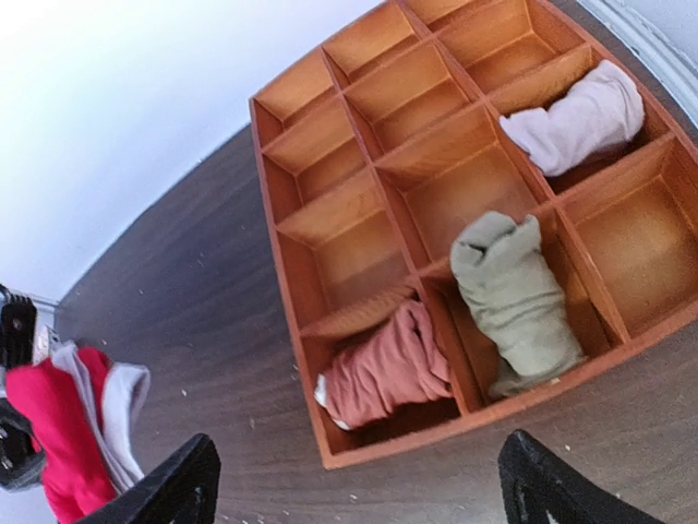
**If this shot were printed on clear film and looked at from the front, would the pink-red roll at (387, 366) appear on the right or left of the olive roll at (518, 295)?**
Left.

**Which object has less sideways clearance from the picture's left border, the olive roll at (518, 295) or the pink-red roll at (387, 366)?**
The pink-red roll.

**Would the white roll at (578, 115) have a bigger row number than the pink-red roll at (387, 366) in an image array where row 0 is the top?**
No.

